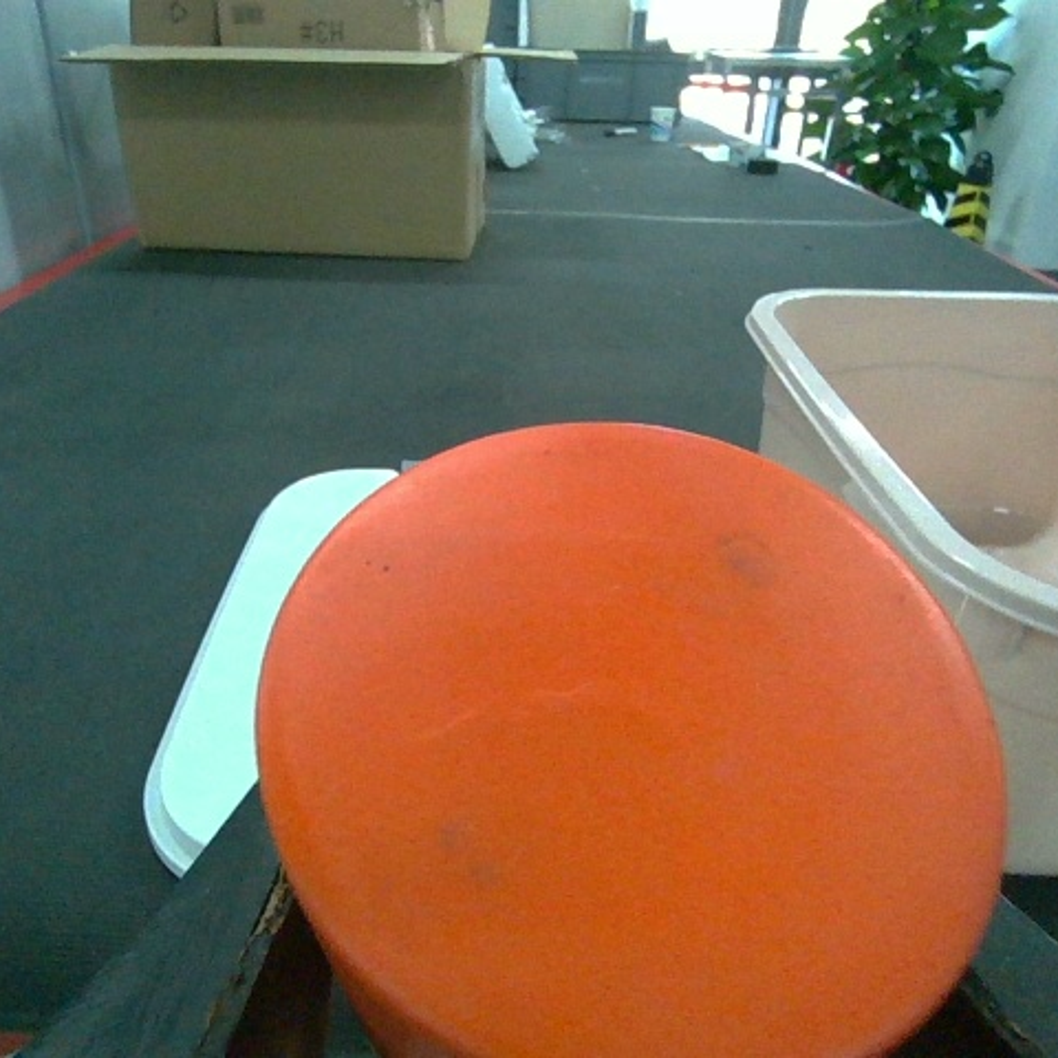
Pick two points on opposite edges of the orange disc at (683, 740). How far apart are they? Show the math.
True size ~ 5.3 cm
Edge pixels: (258, 740), (999, 740)
Apparent size = 999 - 258 = 741 px
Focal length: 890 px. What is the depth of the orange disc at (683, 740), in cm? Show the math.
Depth = focal length * true size / apparent size = 890 * 5.3 / 741 = 6.4 cm
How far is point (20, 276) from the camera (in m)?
1.102
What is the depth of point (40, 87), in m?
1.132
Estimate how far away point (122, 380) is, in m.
0.809
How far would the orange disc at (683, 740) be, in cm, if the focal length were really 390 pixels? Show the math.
Depth = focal length * true size / apparent size = 390 * 5.3 / 741 = 2.8 cm
